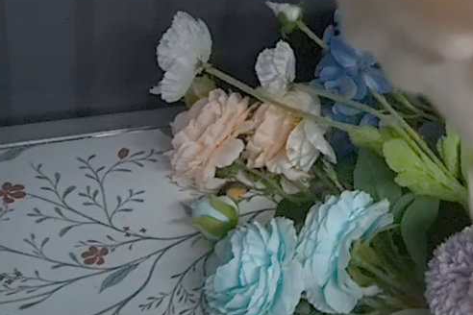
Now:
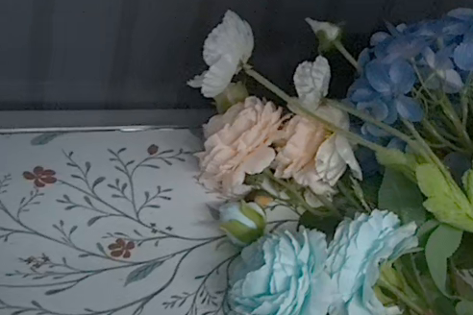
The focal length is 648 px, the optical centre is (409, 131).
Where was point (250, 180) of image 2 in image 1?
[223, 173]
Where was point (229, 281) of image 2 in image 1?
[204, 277]
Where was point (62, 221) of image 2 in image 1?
[34, 234]
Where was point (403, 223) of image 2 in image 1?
[376, 201]
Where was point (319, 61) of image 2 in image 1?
[281, 47]
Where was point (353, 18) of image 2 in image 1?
out of view
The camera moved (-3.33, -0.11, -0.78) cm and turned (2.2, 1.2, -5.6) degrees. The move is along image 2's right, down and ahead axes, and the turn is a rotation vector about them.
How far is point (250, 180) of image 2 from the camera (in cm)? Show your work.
In image 1: (223, 173)
Lens distortion: small
Without the rotation = (223, 173) rotated by (-2.2, -1.2, 5.6) degrees = (203, 179)
Parallax in x = 203 - 250 = -47 px
Pixels from centre = 203 - 409 = -206 px
Depth = (focal length * move right - pixels from centre * move ahead) / parallax = (648 * (-3.33) - (-206) * (-0.78)) / (-47) = (-2157.84 - 160.68) / (-47) = -2318.52 / (-47) = 49.3 cm
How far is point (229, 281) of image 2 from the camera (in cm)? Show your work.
In image 1: (204, 277)
Lens distortion: small, but non-square pixels can throw off triangulation
Depth by eye ≈ 43.4 cm
